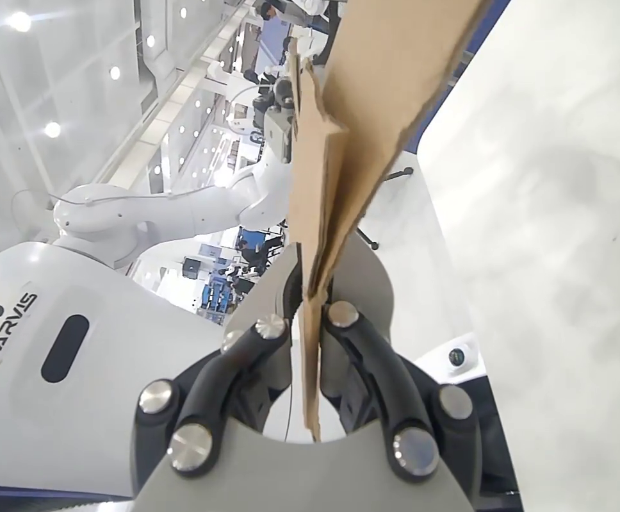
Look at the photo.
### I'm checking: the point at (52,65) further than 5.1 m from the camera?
no

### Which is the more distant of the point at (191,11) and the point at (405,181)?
the point at (191,11)

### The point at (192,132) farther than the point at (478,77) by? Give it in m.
around 5.03 m

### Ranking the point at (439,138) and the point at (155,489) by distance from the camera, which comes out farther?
the point at (439,138)

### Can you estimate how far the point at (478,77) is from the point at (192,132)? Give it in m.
around 5.96 m

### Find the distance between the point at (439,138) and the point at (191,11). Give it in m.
around 6.78 m

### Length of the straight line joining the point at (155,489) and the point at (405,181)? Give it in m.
around 2.39 m

